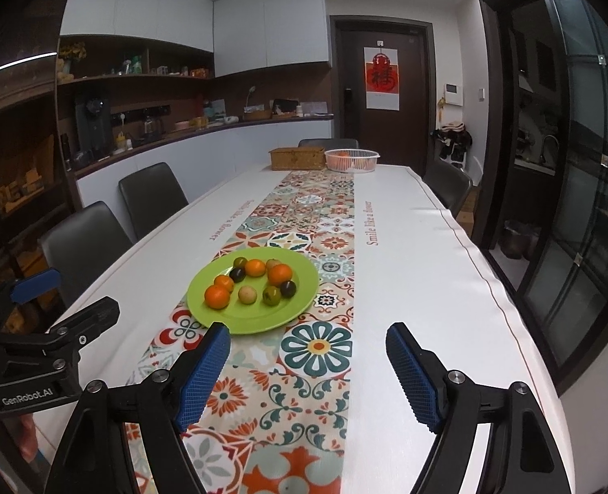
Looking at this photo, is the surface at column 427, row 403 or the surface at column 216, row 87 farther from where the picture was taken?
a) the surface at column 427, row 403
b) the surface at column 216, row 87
b)
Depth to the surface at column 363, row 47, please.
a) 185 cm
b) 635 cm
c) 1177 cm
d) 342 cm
a)
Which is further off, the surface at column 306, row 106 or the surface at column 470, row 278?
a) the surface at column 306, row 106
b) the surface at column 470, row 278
a)
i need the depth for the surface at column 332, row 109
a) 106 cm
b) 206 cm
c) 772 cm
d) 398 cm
b)
